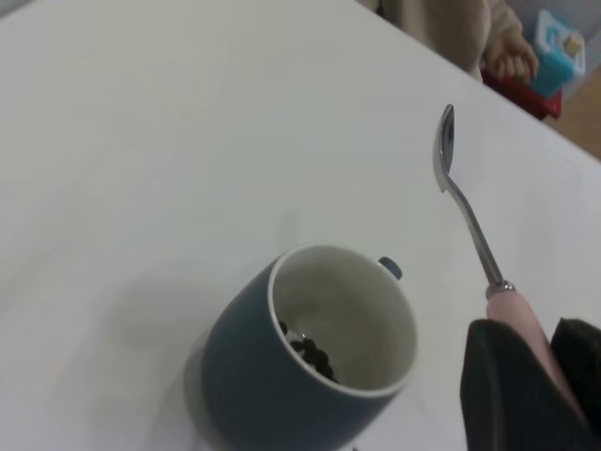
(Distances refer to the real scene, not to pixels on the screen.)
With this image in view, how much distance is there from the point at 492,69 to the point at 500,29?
7.5 centimetres

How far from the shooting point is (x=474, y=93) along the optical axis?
660 millimetres

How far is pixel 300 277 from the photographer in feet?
0.913

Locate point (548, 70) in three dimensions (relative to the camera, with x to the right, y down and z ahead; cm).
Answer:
(50.5, -33.7, 121.4)

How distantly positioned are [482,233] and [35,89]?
35.9 centimetres

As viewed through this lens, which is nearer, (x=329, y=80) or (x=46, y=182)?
(x=46, y=182)

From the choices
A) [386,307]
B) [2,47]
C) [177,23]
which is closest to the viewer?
[386,307]

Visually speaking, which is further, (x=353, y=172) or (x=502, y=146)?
(x=502, y=146)

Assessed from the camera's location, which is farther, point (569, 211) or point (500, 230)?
point (569, 211)

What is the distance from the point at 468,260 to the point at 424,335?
100 mm

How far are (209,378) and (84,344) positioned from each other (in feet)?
0.218

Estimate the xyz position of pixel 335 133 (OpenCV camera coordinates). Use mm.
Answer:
(24, -84, 490)

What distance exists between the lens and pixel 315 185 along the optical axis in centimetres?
43.7

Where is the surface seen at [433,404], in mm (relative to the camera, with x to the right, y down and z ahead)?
(79, 108, 363)

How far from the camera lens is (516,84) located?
3.835 ft

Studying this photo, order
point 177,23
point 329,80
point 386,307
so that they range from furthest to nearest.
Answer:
point 329,80 > point 177,23 > point 386,307

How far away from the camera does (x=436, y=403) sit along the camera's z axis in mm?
365

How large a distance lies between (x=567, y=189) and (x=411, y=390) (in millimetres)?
368

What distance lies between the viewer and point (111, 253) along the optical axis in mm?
324

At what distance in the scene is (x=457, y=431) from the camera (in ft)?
1.179

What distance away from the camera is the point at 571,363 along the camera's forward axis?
4.64 inches

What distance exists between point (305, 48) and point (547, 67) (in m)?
0.843

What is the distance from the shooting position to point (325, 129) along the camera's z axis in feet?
1.599
